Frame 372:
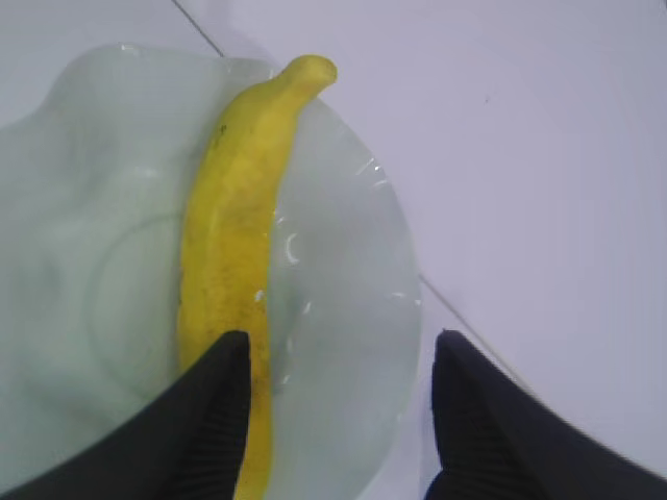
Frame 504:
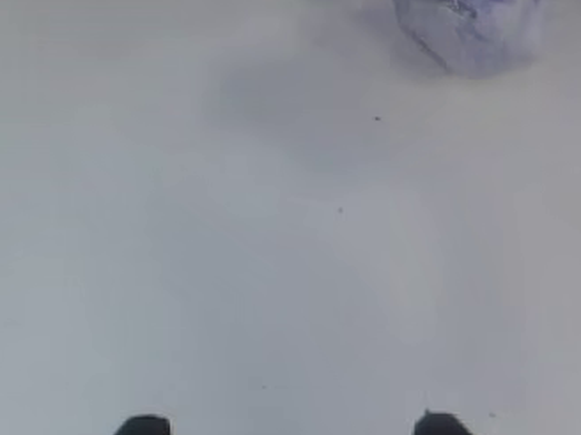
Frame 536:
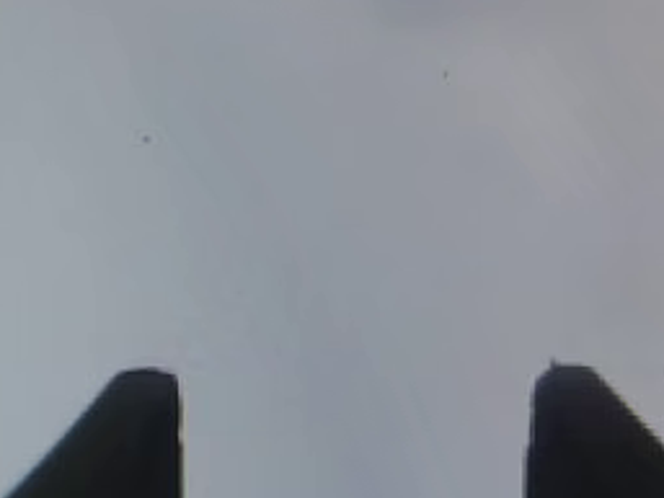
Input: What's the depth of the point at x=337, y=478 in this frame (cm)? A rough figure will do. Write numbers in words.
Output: thirty-three centimetres
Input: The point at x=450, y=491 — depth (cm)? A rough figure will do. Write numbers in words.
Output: thirty-four centimetres
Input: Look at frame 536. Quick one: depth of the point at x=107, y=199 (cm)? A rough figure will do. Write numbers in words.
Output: thirty-two centimetres
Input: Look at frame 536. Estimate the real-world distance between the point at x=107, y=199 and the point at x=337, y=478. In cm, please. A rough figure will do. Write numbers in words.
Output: nine centimetres
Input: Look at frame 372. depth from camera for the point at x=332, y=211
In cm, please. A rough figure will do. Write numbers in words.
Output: twenty-seven centimetres
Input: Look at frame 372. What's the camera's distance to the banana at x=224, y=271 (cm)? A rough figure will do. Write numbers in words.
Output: twenty-three centimetres
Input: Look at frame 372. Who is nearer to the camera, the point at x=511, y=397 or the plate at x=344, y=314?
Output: the point at x=511, y=397
